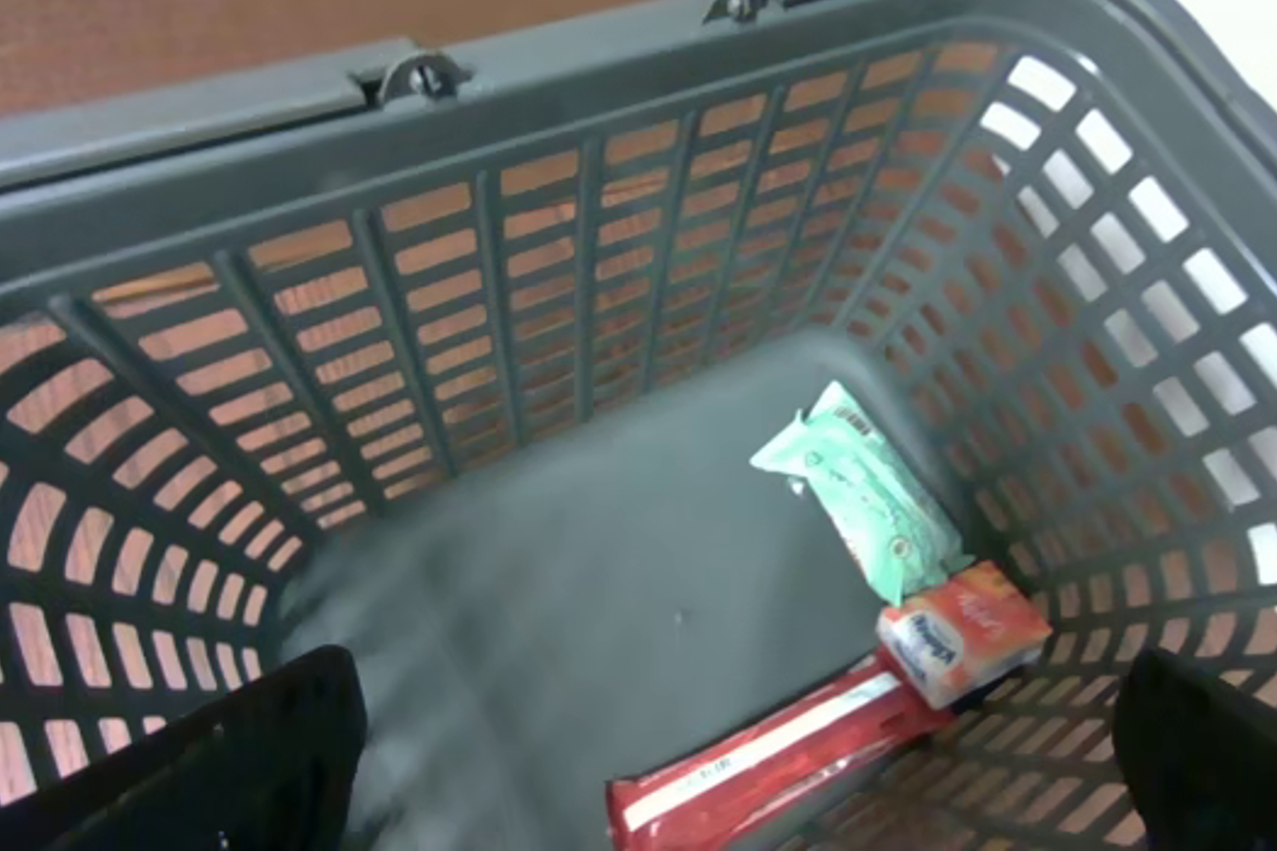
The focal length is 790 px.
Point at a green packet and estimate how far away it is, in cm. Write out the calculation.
Position in the image: (830, 448)
Edges: (794, 422), (942, 583)
Apparent size = √((942 - 794)² + (583 - 422)²) = 219 px
True size ≈ 11.7 cm
Depth = focal length × true size / apparent size = 790 × 11.7 / 219 = 42.2 cm
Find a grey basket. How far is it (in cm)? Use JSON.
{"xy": [937, 186], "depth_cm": 36.3}
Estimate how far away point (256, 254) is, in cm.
21.3
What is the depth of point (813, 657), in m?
0.411
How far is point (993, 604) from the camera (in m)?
0.413
